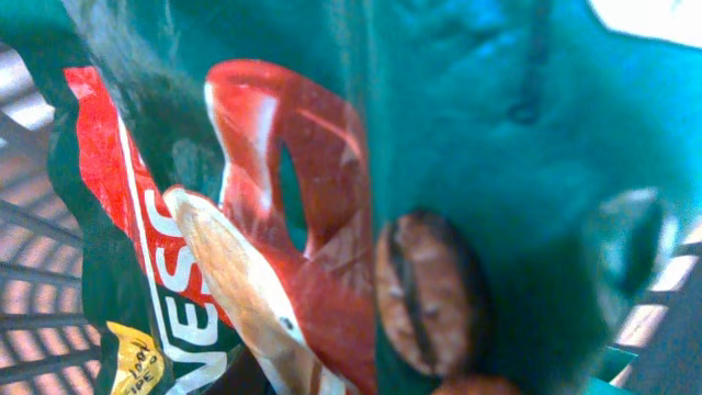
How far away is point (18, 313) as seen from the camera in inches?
7.54
